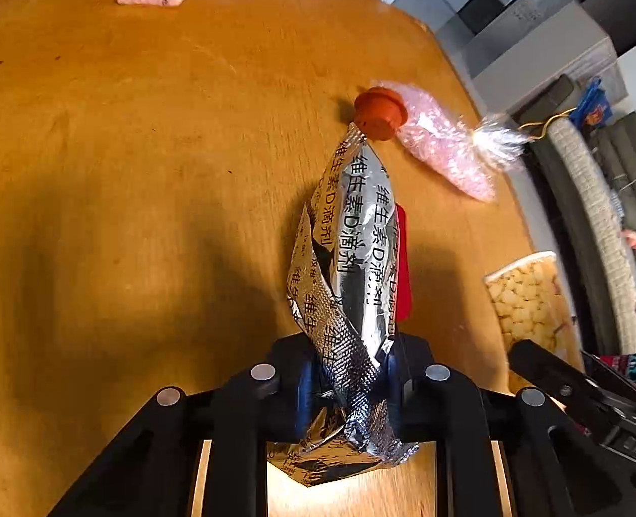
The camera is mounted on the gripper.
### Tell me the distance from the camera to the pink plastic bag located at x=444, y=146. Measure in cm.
24.6

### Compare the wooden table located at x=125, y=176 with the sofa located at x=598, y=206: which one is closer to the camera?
wooden table

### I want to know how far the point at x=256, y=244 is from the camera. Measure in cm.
16.8

